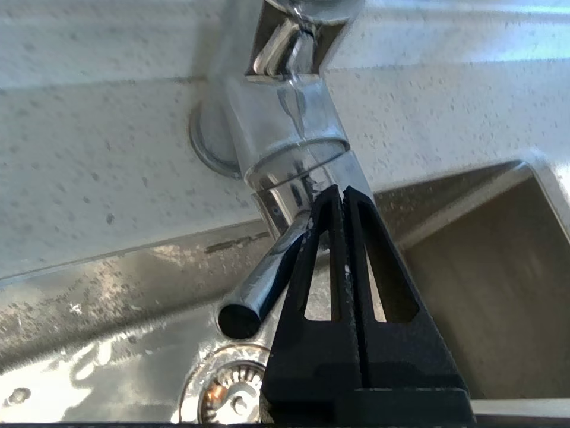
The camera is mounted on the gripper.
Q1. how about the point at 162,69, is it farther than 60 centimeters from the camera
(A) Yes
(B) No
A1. (B) No

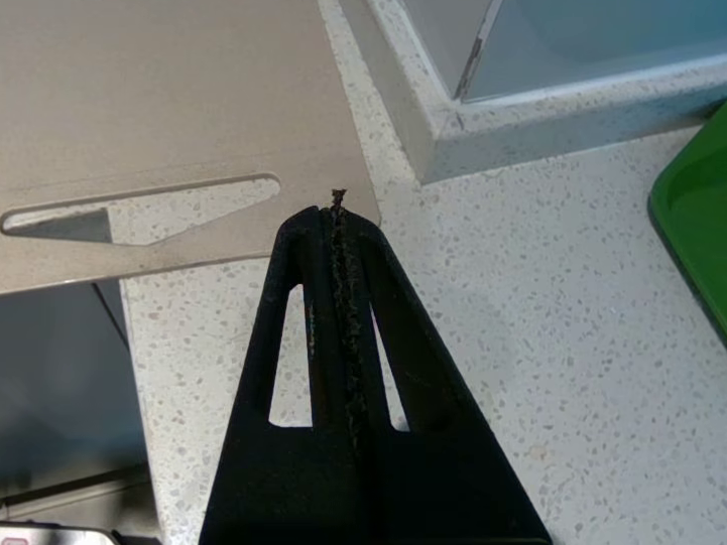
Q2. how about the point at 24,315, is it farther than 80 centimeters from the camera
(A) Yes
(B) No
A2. (B) No

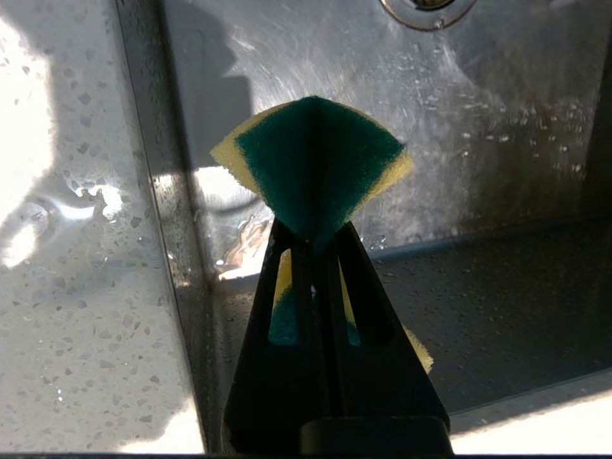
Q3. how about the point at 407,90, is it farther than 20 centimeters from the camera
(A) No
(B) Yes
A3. (B) Yes

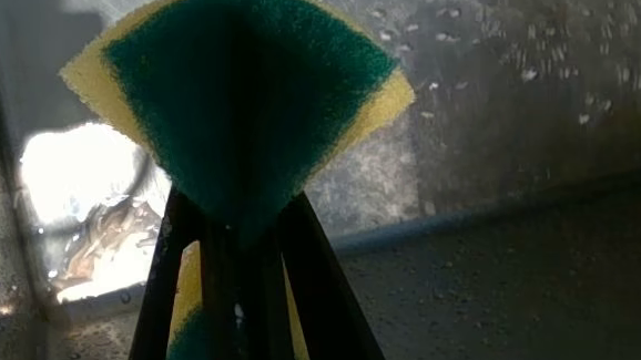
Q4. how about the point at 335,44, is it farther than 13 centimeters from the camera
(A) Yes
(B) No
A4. (B) No

